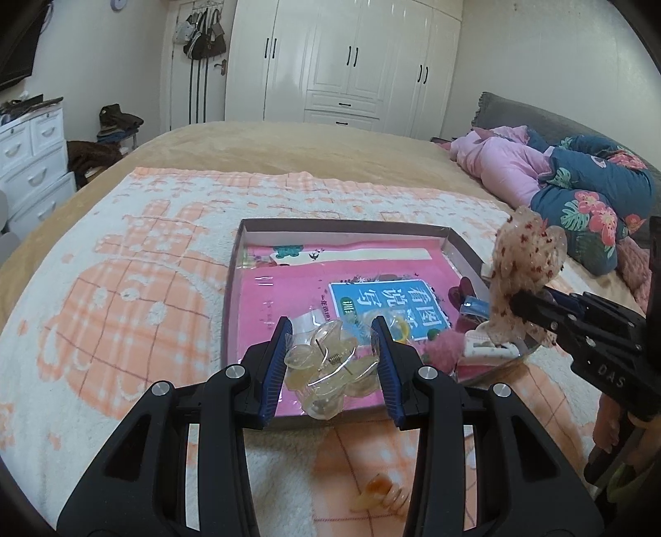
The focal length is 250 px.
[request] The point at x=203, y=248 closer than the point at x=505, y=241? Return a boolean.
[reply] False
[request] Depth to the bow at x=523, y=264, please.
[reply] Approx. 12.6 cm
[request] Out of the blue clip at x=475, y=308 and the point at x=413, y=133, which is closer in?
[reply] The blue clip at x=475, y=308
[request] The point at x=341, y=418 is how far from the camera?
[reply] Approx. 14.1 cm
[request] Tell me: the point at x=304, y=417 or the point at x=295, y=115, which is nearer the camera?
[reply] The point at x=304, y=417
